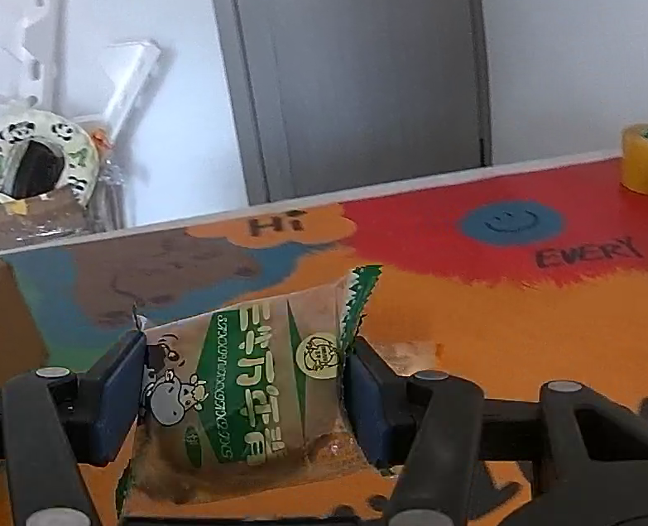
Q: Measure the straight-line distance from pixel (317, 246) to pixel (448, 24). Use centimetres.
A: Roughly 164.7cm.
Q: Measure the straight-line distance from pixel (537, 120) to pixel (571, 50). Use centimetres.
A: Roughly 31.5cm.
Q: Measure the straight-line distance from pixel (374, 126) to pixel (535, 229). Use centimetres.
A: Roughly 160.5cm.
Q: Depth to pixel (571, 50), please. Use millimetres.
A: About 1397mm.
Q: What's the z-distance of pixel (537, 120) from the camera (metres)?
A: Its depth is about 1.693m.
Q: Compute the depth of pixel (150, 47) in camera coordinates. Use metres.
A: Approximately 1.758m.
